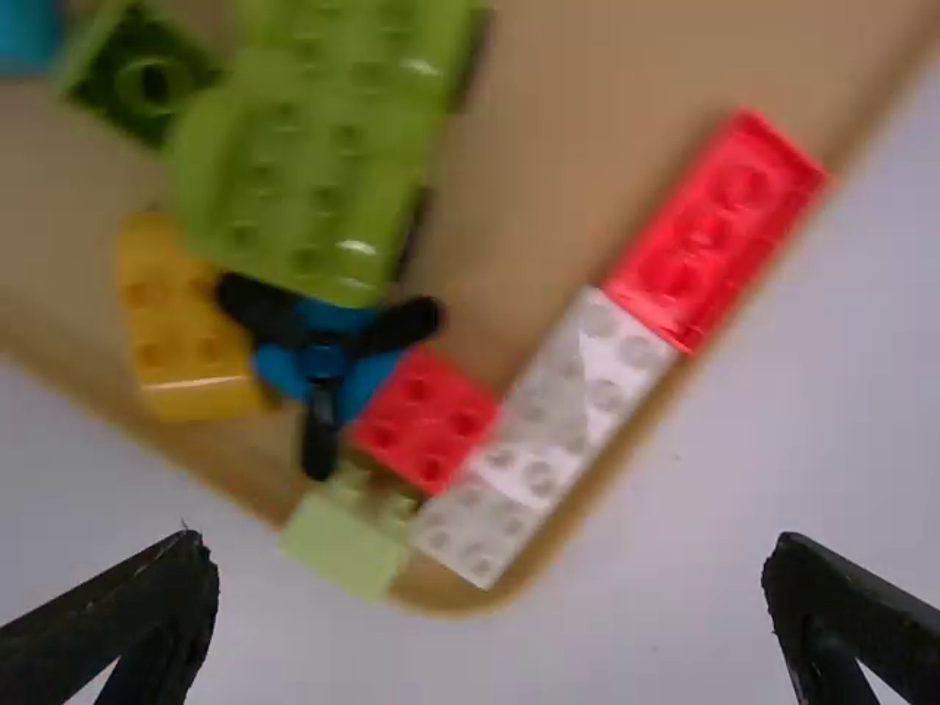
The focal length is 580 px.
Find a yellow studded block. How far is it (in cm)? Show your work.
Pixel: (182, 331)
Edge pixels: (127, 220), (218, 419)
Apparent size = sqrt((218 - 127)^2 + (419 - 220)^2) = 219 px
True size: about 5.9 cm
Depth = focal length * true size / apparent size = 580 * 5.9 / 219 = 15.6 cm
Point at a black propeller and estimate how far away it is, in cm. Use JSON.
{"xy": [323, 362], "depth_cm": 14.9}
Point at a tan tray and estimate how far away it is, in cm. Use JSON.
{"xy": [865, 90], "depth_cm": 17.0}
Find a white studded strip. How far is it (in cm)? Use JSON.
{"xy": [536, 425], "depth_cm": 16.9}
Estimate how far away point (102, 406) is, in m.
0.17
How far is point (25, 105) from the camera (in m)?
0.16
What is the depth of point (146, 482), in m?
0.18
